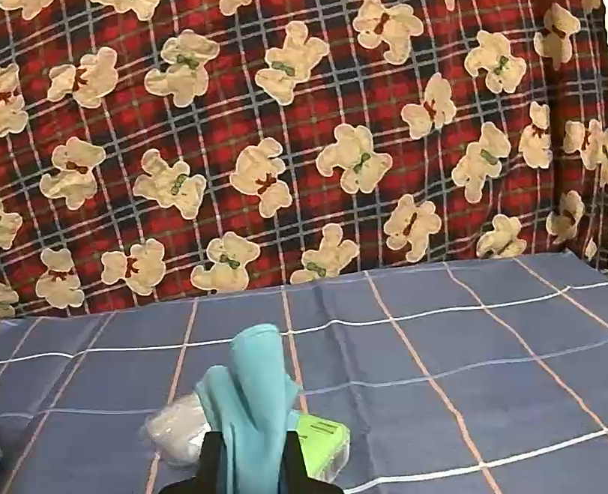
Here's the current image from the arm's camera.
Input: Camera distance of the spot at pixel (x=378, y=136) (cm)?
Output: 45.7 centimetres.
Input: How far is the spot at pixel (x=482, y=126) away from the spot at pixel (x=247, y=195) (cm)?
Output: 26.5 centimetres.
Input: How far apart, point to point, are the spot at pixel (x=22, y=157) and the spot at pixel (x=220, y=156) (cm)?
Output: 20.3 centimetres.
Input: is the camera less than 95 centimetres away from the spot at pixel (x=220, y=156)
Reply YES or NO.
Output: YES.
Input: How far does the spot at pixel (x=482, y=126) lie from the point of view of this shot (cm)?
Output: 46.8 centimetres.
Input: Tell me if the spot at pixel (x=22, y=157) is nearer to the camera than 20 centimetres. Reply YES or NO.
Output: NO.
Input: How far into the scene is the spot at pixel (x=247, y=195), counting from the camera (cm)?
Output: 46.3 centimetres.
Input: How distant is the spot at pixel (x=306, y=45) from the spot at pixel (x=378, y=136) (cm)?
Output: 11.5 centimetres.
